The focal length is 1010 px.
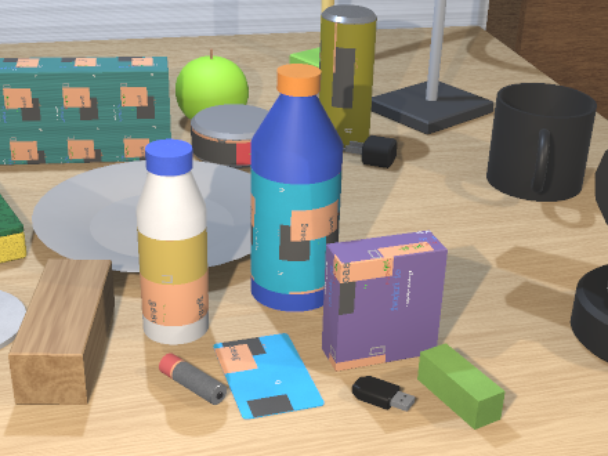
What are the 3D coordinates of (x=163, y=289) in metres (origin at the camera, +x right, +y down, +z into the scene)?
(-0.094, 0.041, 0.679)

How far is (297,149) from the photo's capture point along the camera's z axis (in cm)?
68.5

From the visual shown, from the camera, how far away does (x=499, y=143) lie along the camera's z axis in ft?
3.022

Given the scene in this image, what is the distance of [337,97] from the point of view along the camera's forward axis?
0.978 metres

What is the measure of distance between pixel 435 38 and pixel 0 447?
2.142 feet

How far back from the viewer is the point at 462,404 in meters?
0.629

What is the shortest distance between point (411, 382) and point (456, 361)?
0.118ft

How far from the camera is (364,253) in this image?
649 millimetres

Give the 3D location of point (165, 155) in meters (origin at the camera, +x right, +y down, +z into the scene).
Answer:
(-0.088, -0.046, 0.645)

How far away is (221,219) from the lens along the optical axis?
2.820 feet

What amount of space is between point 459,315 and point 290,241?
0.139m

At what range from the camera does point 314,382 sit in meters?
0.664

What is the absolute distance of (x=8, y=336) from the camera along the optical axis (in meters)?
0.696

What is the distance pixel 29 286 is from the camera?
0.762 meters

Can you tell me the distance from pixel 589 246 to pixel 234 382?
0.351 metres

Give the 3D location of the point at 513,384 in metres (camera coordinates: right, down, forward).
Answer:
(0.140, 0.105, 0.666)

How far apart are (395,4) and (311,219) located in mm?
736
